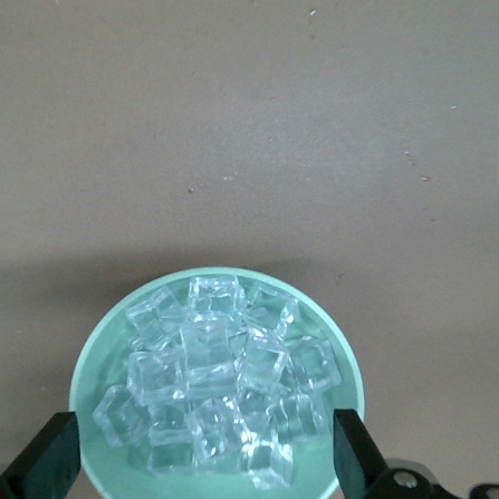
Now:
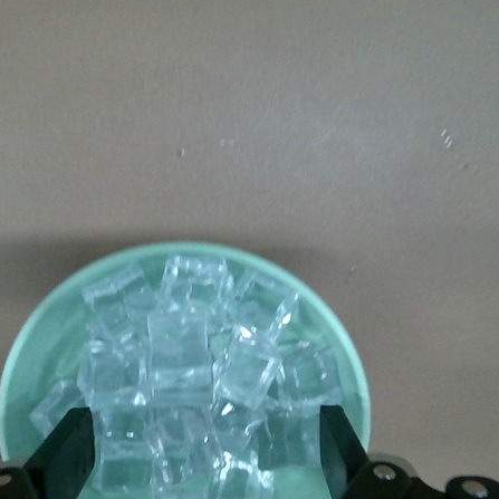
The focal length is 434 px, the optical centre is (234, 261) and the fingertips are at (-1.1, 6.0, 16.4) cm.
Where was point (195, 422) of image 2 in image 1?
[225, 408]
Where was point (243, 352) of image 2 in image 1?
[258, 348]
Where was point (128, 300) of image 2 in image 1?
[162, 316]
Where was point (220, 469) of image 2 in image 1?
[248, 445]
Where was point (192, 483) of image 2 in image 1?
[227, 458]
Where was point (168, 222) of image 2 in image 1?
[185, 248]
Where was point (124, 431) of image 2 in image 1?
[168, 421]
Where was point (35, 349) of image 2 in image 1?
[92, 363]
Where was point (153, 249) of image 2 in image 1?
[177, 275]
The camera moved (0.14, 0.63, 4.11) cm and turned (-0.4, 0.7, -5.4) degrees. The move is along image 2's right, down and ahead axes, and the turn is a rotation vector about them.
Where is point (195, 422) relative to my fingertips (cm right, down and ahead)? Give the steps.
Match in image 1: (225, 408)
Lens distortion: small
With the camera's turn undone = (225, 408) rotated by (0.4, -0.7, 5.4) degrees = (206, 403)
Parallax in y = 403 - 422 = -19 px
Pixels from centre = 403 - 261 = 142 px
Depth = (focal length * move down - pixels from centre * move ahead) / parallax = (434 * 0.63 - 142 * 4.11) / (-19) = (273.42 - 583.62) / (-19) = -310.2 / (-19) = 16.3 cm
Right of the camera = (x - centre x) * depth / focal length = (195 - 234) * 16.3 / 434 = -1.5 cm
Down from the camera = (y - centre y) * depth / focal length = (422 - 261) * 16.3 / 434 = 6.0 cm
From the fingertips = (right, down, depth) - fingertips = (-1.5, 6.0, 16.3) - (-1.1, 6.0, 16.4) = (-0.4, 0.0, -0.1) cm
Between the fingers? yes
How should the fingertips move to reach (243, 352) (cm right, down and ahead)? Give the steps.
Match in image 1: (258, 348)
Lens distortion: small
With the camera's turn undone = (258, 348) rotated by (0.4, -0.7, 5.4) degrees = (245, 346)
Parallax in y = 346 - 352 = -6 px, too small to triangulate
Depth ≈ 16.8 cm
Right of the camera = (x - centre x) * depth / focal length = (243 - 234) * 16.8 / 434 = 0.3 cm
Down from the camera = (y - centre y) * depth / focal length = (352 - 261) * 16.8 / 434 = 3.5 cm
From the fingertips = (right, down, depth) - fingertips = (0.3, 3.5, 16.8) - (-1.1, 6.0, 16.4) = (1.4, -2.5, 0.4) cm
Between the fingers? no
